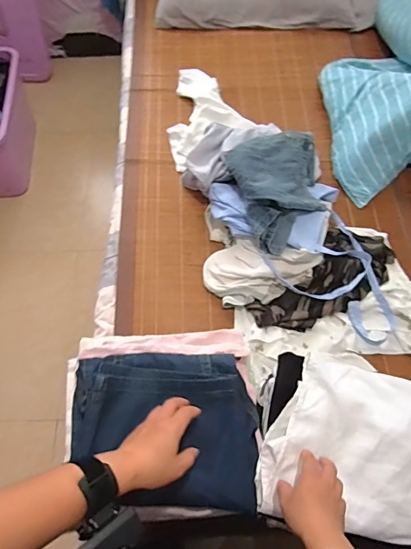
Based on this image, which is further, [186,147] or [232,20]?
[232,20]

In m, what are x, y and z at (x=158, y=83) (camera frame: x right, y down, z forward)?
(-0.154, -0.621, 1.350)

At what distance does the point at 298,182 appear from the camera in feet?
3.612

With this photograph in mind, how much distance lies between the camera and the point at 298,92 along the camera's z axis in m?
1.364

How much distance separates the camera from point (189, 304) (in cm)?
100.2

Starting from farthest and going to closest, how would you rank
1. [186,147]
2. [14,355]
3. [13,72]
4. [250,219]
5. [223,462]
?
[13,72] > [14,355] > [186,147] > [250,219] > [223,462]

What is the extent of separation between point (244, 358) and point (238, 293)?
1.049 feet

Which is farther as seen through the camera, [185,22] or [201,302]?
[185,22]

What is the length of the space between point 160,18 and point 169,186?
0.739 meters

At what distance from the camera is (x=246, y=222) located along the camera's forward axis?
1011 millimetres

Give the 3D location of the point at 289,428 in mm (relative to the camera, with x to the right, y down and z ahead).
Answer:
(124, 230, 618)

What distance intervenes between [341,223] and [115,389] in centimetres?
76.2

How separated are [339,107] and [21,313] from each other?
1.218 metres

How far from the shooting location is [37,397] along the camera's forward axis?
1.386 meters

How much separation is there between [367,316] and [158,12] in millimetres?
1267

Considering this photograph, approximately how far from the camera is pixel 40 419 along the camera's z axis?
1.380 m

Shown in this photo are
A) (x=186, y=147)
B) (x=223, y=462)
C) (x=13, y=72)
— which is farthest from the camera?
(x=13, y=72)

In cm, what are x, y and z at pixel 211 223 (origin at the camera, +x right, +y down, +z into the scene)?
(1.4, -13.7, 110.8)

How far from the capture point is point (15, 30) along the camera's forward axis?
1.826 m

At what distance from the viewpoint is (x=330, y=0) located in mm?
1436

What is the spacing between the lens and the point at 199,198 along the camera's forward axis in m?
1.158

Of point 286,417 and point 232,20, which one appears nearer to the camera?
point 286,417

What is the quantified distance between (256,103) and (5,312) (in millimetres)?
1094
